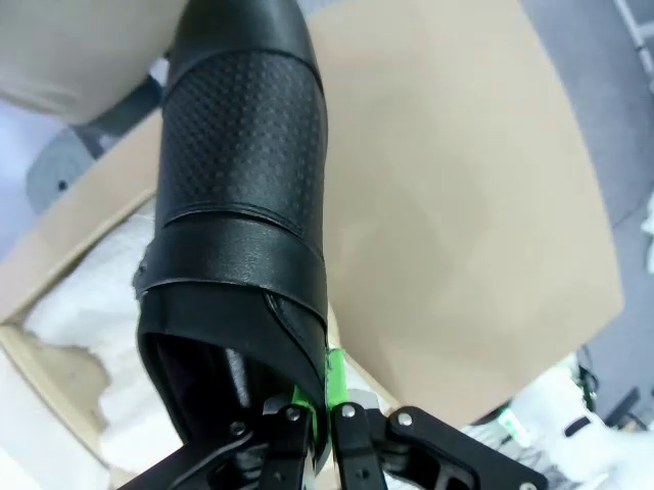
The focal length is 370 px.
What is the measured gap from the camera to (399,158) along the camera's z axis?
40.2cm

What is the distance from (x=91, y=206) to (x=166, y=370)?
0.36 meters

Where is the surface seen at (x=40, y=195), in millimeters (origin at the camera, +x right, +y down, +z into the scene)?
(-839, -173, 855)

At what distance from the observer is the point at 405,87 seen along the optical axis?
1.252ft

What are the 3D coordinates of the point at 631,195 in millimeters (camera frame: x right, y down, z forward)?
(1484, -288, 1370)

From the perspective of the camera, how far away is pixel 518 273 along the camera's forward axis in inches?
17.82

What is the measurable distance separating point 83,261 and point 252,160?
1.045ft

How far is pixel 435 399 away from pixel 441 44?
46.8 centimetres

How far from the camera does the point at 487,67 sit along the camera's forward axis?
38.1 centimetres

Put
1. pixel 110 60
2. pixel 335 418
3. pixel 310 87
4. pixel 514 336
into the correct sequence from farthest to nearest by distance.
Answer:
pixel 514 336 > pixel 110 60 > pixel 310 87 > pixel 335 418

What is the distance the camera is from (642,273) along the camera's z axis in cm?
148.7

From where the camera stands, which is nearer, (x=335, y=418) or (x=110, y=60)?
(x=335, y=418)

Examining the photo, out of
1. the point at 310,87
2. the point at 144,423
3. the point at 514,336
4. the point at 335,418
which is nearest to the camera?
the point at 335,418

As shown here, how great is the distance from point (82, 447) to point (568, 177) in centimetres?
71.0

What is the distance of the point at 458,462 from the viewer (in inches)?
3.21

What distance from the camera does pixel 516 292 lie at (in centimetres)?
46.1

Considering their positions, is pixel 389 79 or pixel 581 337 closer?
pixel 389 79

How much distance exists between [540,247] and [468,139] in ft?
0.59

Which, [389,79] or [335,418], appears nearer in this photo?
[335,418]

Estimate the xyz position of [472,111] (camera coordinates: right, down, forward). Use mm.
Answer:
(171, -168, 394)

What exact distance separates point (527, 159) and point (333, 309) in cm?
30.9

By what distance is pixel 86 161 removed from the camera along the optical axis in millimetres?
836

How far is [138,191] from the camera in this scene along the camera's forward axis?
0.39m
